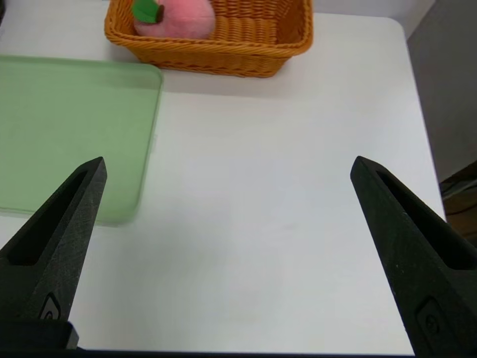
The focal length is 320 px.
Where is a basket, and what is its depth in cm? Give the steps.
Position in the image: (257, 49)
Edge pixels: (108, 39), (312, 39)
Apparent span = 312 - 108 = 204 px
True span: about 27.9 cm
Depth = focal length * true span / apparent span = 320 * 27.9 / 204 = 43.8 cm
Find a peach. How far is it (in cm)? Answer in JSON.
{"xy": [178, 17], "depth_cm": 42.5}
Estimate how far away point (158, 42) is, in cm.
43.4
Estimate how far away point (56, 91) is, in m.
0.51
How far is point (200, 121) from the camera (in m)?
0.48
